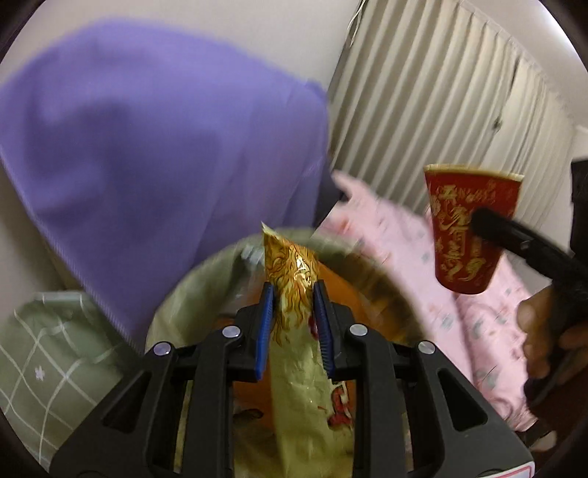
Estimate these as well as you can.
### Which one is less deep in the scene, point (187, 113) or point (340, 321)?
point (340, 321)

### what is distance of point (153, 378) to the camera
5.0 cm

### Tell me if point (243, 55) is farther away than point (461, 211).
yes

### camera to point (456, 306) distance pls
87.1 cm

